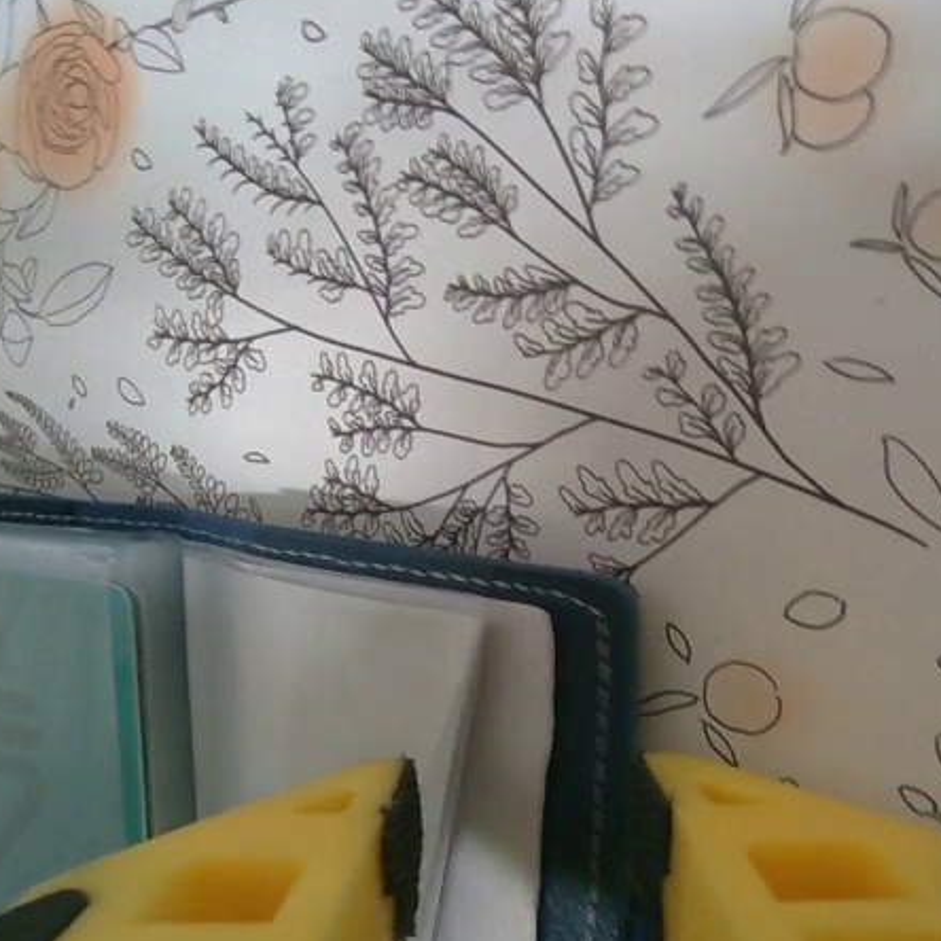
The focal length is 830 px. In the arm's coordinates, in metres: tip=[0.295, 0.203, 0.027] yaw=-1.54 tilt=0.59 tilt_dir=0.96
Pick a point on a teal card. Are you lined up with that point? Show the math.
Teal card: pixel (3, 734)
Going straight down, the gripper lands at: (557, 766)
Offset right in the picture ≈ -0.094 m
Offset up in the picture ≈ -0.009 m (as if seen from straight overhead; perspective puts the point's pixel above the landing spot)
Picture right, in the arm's axes = (cos(yaw), sin(yaw)) = (cos(-1.54), sin(-1.54)) = (0.031, -1.000)
Picture up, in the arm's axes = (-sin(yaw), cos(yaw)) = (1.000, 0.031)
Move = offset right · picture right + offset up · picture up = -0.094 · (0.031, -1.000) + (-0.009) · (1.000, 0.031) = (-0.012, 0.094) m
Target = tip + move = (0.295, 0.203) + (-0.012, 0.094) = (0.283, 0.297) m
Distance to move = √((-0.012)² + 0.094²) = 0.095 m
Lined up (within 0.02 m)? 0.095 ≥ 0.02, so no
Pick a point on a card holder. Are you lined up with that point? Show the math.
Card holder: pixel (586, 681)
Going straight down, the gripper lands at: (557, 766)
Offset right in the picture ≈ 0.004 m
Offset up in the picture ≈ 0.011 m
Picture right, in the arm's axes = (cos(yaw), sin(yaw)) = (cos(-1.54), sin(-1.54)) = (0.031, -1.000)
Picture up, in the arm's axes = (-sin(yaw), cos(yaw)) = (1.000, 0.031)
Move = offset right · picture right + offset up · picture up = 0.004 · (0.031, -1.000) + 0.011 · (1.000, 0.031) = (0.011, -0.004) m
Target = tip + move = (0.295, 0.203) + (0.011, -0.004) = (0.306, 0.199) m
Distance to move = √(0.011² + (-0.004)²) = 0.012 m
Lined up (within 0.02 m)? 0.012 < 0.02, so yes
